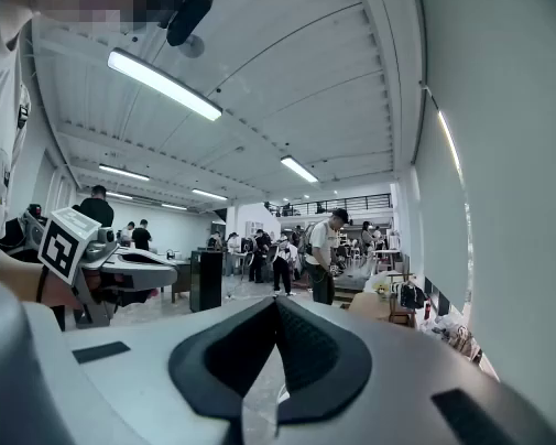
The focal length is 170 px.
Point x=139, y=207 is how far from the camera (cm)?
Approx. 460.2 cm.
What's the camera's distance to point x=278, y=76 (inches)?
Approx. 52.9 in.
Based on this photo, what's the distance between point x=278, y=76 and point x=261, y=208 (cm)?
Approx. 423.3 cm.
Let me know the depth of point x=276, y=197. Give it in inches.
Approx. 197.0 in.
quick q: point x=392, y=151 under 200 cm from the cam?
No.
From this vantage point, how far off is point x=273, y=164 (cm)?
Approx. 345.6 cm.
